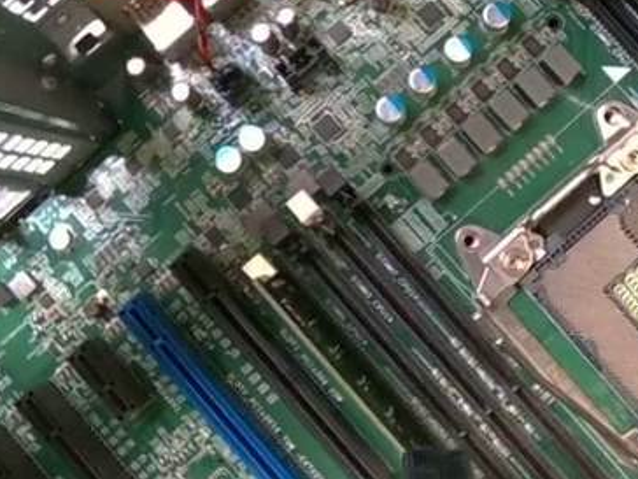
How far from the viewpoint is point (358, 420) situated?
0.21m

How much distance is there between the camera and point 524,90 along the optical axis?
7.66 inches

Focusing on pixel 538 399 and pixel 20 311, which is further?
pixel 20 311

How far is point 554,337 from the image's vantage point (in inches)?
7.95

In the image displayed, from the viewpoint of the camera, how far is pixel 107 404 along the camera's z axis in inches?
8.23

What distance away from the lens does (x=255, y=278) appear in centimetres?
18.1

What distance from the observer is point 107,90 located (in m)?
0.22

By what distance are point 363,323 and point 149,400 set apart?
2.75 inches

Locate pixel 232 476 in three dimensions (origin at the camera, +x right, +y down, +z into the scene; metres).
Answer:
(-0.026, 0.072, 0.216)

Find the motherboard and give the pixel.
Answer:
[524, 130]

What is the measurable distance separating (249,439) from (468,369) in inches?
2.65

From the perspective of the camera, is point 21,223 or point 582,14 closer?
point 582,14

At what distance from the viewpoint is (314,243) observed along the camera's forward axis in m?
0.21

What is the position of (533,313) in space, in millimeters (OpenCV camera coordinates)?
(64, 22, 202)

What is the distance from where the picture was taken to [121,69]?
0.22 meters

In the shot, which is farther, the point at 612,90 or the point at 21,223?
the point at 21,223

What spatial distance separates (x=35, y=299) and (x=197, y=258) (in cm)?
5.5
